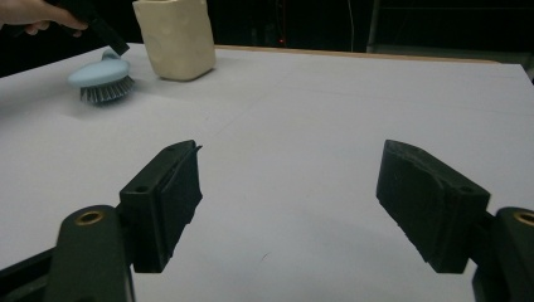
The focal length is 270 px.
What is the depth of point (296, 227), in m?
0.170
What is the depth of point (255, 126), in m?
0.278
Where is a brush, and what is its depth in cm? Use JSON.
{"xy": [102, 79], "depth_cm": 32.5}
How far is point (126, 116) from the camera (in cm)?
32.2
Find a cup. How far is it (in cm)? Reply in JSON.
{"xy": [173, 20], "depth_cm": 35.1}
